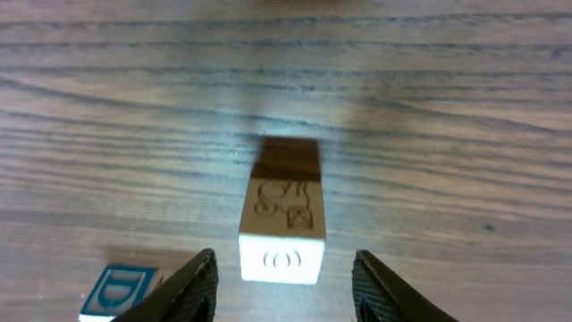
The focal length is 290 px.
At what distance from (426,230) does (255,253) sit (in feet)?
0.284

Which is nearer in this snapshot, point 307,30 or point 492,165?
point 307,30

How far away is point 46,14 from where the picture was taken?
8.4cm

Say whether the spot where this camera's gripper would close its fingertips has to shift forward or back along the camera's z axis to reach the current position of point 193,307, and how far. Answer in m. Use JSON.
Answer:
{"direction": "back", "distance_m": 0.022}

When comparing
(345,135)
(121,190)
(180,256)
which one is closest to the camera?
(345,135)

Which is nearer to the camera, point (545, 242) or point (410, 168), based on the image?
point (410, 168)

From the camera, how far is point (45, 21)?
0.280ft

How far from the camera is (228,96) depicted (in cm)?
9.8

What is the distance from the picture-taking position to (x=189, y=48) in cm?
8.9

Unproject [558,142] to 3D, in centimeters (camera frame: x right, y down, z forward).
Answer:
(9.9, -0.6, 10.4)

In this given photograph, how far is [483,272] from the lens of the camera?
15.7 cm

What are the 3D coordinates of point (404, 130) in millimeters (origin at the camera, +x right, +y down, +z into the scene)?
(43, -11, 104)

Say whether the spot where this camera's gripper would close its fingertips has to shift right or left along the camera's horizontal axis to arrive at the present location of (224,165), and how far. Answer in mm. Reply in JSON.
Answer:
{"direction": "left", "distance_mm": 24}

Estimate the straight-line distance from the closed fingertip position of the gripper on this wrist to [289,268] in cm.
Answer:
1.1

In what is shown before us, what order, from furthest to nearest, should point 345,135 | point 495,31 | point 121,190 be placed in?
point 121,190 → point 345,135 → point 495,31

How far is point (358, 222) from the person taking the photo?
136 millimetres

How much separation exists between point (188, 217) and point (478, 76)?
0.427 feet

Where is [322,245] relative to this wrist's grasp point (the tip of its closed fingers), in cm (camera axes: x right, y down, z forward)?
(1.3, -0.6, 0.3)

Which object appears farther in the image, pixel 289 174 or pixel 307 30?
pixel 289 174

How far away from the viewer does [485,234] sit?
0.451 feet

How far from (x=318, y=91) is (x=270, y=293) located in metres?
0.141

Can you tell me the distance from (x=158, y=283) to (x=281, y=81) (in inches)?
5.41

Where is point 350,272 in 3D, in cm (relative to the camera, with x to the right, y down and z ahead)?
(3.8, 6.4, 16.4)

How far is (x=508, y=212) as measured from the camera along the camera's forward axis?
12.7 centimetres

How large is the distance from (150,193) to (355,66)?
102 millimetres

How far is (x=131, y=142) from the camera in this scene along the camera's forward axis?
113 millimetres

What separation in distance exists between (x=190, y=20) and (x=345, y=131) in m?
0.062
